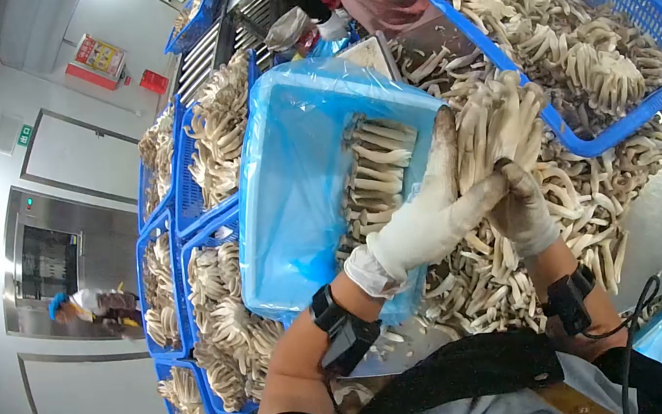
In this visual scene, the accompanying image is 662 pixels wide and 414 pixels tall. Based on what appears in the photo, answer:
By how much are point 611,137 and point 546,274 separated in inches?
10.54

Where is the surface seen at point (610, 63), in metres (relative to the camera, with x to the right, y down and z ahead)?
(0.476, -0.263, 0.308)

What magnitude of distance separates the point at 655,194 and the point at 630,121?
220 mm

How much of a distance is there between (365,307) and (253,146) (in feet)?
0.947

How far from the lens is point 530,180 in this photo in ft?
0.856

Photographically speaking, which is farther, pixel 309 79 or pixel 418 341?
pixel 418 341

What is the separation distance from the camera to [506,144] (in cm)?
25.7

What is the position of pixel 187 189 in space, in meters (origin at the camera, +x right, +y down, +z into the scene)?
(-0.567, -0.065, 1.086)

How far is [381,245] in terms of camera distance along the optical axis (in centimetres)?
26.4

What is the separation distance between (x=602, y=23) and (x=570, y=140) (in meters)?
0.396

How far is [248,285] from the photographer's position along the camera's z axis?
49.5 centimetres

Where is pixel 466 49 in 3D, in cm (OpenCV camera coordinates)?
(33.6, -41.7, 64.5)

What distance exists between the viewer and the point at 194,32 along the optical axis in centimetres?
174.9

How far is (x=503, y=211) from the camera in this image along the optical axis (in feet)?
1.008

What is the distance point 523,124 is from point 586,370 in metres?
0.273

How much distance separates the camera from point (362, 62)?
0.690m

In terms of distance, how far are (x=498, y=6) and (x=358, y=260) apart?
1.981ft

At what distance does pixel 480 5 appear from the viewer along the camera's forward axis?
1.572 feet

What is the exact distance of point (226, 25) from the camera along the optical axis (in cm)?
159.7
